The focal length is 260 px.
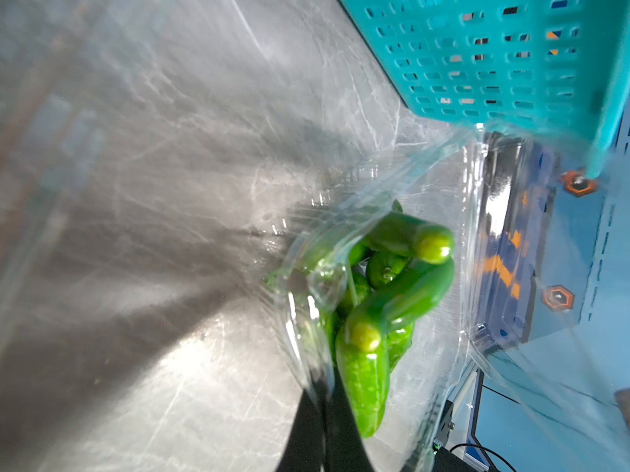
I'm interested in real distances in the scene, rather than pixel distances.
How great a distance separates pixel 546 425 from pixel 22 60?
0.784 meters

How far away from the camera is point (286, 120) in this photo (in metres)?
0.116

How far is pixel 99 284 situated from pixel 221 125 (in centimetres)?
6.1

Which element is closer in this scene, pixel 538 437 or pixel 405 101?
pixel 405 101

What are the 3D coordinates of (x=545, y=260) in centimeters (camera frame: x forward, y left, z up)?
(47.0, -42.8, -4.3)

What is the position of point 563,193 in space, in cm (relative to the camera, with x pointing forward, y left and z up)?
(44.4, -43.8, 7.0)

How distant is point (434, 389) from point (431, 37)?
37.8 cm

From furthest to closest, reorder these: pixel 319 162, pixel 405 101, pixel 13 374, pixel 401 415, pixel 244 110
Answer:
pixel 401 415 > pixel 405 101 > pixel 319 162 > pixel 244 110 > pixel 13 374

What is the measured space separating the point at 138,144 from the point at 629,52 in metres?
0.147

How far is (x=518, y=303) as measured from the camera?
50.8 centimetres

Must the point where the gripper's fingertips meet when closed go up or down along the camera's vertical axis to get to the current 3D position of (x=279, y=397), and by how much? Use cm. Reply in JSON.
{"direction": "down", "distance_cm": 3.2}

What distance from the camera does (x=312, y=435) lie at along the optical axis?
0.215 ft

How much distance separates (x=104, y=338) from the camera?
0.276ft

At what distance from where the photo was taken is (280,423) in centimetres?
14.7

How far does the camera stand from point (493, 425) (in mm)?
568

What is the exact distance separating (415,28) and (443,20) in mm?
14

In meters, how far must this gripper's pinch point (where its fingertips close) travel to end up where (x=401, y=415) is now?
0.238

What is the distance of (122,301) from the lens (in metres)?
0.086

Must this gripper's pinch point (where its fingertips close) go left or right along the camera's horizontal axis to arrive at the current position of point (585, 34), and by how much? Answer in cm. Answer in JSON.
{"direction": "right", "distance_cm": 8.1}

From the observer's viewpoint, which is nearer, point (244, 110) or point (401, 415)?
point (244, 110)

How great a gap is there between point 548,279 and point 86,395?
63.5 centimetres

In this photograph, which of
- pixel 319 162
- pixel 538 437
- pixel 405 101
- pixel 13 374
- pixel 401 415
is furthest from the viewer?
pixel 538 437

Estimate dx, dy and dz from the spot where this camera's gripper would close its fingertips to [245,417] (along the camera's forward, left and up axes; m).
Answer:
(0.033, 0.037, -0.032)

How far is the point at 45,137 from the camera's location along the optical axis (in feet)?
0.224

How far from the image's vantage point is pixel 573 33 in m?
0.082

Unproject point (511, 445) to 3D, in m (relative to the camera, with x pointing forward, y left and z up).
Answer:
(0.547, -0.418, -0.416)
